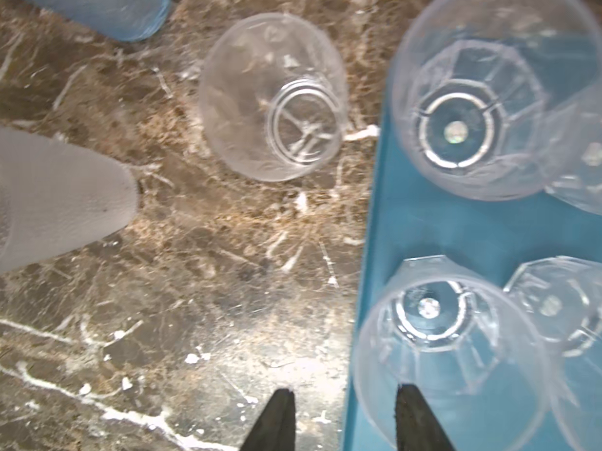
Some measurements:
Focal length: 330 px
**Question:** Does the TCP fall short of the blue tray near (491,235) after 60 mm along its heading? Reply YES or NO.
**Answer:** YES

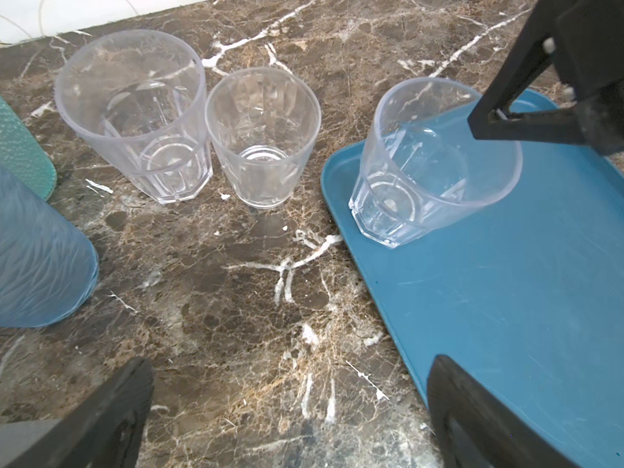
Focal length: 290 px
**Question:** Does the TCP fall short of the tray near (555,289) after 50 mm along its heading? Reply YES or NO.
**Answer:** YES

